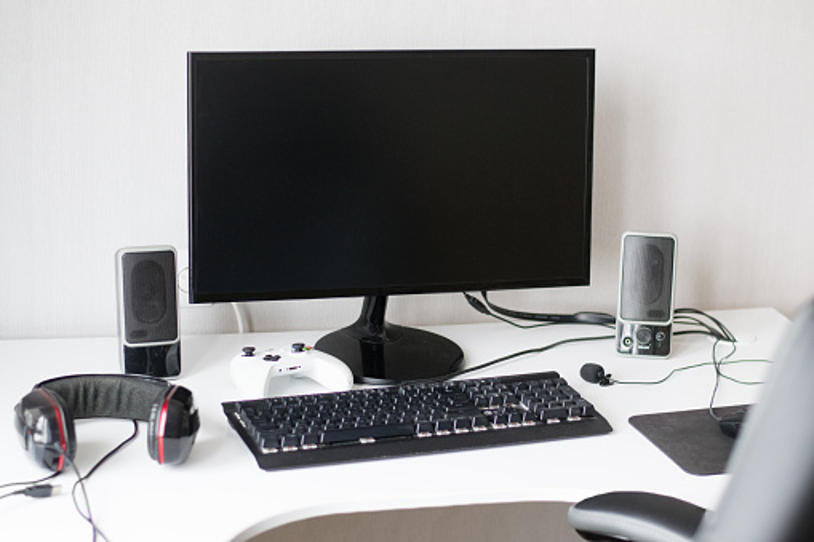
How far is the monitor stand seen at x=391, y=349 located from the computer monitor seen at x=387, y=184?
The monitor stand seen at x=391, y=349 and the computer monitor seen at x=387, y=184 are 0.23 metres apart.
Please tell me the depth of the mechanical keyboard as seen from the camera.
The distance from the camera to the mechanical keyboard is 1.83 metres.
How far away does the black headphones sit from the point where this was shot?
The camera sees the black headphones at a depth of 1.87 metres.
